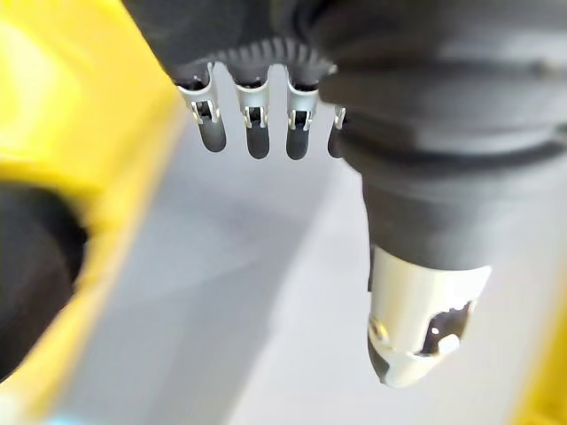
Question: I'd like to know the distance between the spot at [243, 45] and the spot at [379, 259]. Give it in millimetres. Roughly is fine.
Answer: 80

Question: How far away does the spot at [198, 303] sit from the point where this was shot (millimetres)? Roughly is fine.
Answer: 500

Question: checking depth order, the spot at [243, 45] or the spot at [204, 334] nearer the camera?
Answer: spot at [243, 45]

Question: Find the distance between the spot at [260, 111] and the camera. Give it in millimetres. Roughly is fine.
Answer: 149

Question: Work out how far the spot at [294, 133] is from the camera's viewpoint. Give it in millimetres. Roughly is fine.
Answer: 188

Question: What is the depth value of the spot at [379, 259] (millimetres)? Roughly is fine.
Answer: 96

